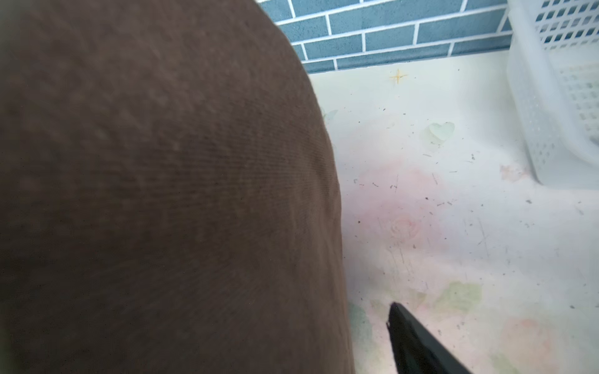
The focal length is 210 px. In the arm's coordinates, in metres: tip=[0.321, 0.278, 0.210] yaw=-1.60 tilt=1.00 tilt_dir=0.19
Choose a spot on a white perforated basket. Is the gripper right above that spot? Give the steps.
White perforated basket: pixel (554, 111)
Spot straight below the gripper: (353, 314)
Gap right in the picture ≈ 0.203 m
Gap up in the picture ≈ 0.146 m
Picture right, in the arm's axes = (cos(yaw), sin(yaw)) = (cos(-1.60), sin(-1.60)) = (-0.029, -1.000)
Picture up, in the arm's axes = (-sin(yaw), cos(yaw)) = (1.000, -0.029)
Move = gap right · picture right + gap up · picture up = 0.203 · (-0.029, -1.000) + 0.146 · (1.000, -0.029) = (0.140, -0.207) m
Goal = tip + move = (0.321, 0.278) + (0.140, -0.207) = (0.461, 0.071) m
Length of the move = √(0.140² + (-0.207)²) = 0.250 m
Lined up (within 0.02 m)? 0.250 ≥ 0.02, so no
